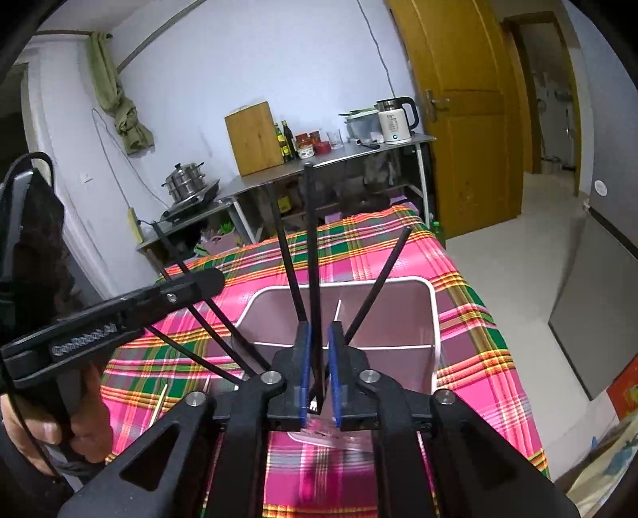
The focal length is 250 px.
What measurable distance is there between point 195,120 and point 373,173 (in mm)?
1237

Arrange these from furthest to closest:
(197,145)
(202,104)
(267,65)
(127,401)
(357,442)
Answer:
(197,145) > (202,104) > (267,65) > (127,401) > (357,442)

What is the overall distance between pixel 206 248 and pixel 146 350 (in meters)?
0.99

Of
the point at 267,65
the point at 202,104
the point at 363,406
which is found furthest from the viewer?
the point at 202,104

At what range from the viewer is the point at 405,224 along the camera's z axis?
0.48 m

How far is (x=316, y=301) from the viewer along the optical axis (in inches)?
4.40

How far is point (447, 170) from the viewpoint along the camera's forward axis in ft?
4.00

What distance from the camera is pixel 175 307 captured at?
0.385ft

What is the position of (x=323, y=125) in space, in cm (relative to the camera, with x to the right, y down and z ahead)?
(3.9, -90.2, 137.9)

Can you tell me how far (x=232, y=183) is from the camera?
1.41 m

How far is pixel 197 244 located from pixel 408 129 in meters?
1.35

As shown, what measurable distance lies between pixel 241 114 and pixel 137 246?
1053mm

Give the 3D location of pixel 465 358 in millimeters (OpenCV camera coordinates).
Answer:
(163, 99, 221)

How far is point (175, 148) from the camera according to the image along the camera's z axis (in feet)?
4.48

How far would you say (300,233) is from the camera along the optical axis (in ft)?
1.93

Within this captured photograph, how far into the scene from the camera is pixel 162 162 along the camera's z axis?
4.616 ft

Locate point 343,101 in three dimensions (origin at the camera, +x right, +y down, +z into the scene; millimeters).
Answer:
(167, -1050, 1290)

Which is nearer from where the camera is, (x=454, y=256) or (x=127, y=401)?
(x=127, y=401)

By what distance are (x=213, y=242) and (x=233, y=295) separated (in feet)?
3.10

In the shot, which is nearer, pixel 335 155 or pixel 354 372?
pixel 354 372

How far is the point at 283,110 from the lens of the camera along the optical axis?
1.31 meters

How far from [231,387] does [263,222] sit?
4.459 feet

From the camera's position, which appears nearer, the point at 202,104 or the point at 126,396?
the point at 126,396
